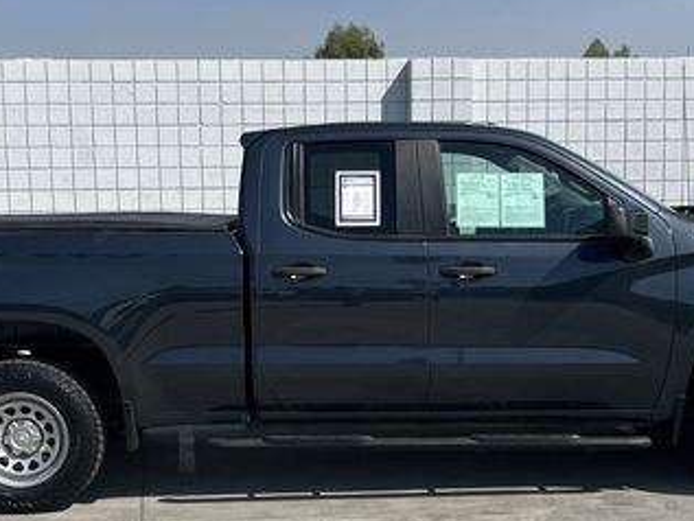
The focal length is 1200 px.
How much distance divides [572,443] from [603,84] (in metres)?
6.55

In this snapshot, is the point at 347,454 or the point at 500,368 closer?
the point at 500,368

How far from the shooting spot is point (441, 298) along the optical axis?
20.0 ft

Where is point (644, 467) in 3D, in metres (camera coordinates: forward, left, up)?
(7.04, -1.76, -1.22)

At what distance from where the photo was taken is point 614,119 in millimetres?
12036

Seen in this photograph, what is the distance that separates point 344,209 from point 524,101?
20.0ft

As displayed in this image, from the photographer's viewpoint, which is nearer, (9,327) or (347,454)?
(9,327)

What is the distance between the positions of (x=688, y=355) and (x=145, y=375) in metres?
2.81

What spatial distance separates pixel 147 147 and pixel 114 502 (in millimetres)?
5599

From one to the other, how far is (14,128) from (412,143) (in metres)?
6.08

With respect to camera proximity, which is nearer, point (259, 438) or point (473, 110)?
point (259, 438)

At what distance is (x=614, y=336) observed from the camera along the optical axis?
244 inches

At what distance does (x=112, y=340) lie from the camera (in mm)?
6053

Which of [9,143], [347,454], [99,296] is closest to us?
[99,296]

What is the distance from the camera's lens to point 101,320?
6.02m

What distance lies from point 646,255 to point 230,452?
2930 mm

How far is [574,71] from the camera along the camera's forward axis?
12.0 meters

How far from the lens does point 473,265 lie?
6124 millimetres

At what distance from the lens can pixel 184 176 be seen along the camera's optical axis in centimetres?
1152

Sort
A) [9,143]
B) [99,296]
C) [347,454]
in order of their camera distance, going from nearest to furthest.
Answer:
[99,296] → [347,454] → [9,143]

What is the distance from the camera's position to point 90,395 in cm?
628

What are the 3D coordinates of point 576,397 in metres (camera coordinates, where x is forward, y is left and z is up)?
(6.26, -1.20, -0.72)

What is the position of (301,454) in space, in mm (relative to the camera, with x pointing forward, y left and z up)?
(7423, 287, -1208)
